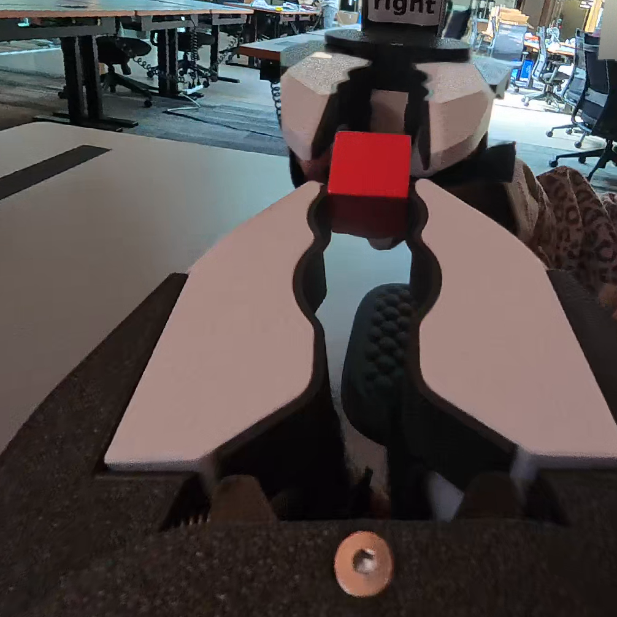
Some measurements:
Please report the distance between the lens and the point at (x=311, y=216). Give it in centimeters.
It's roughly 11.0 centimeters from the lens.
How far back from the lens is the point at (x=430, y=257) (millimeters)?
Estimated at 96 millimeters.
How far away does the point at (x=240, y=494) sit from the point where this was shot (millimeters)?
That's 66 millimeters.
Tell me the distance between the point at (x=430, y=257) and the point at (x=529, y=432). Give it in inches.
Just about 1.6 inches.
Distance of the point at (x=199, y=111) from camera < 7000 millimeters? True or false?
True
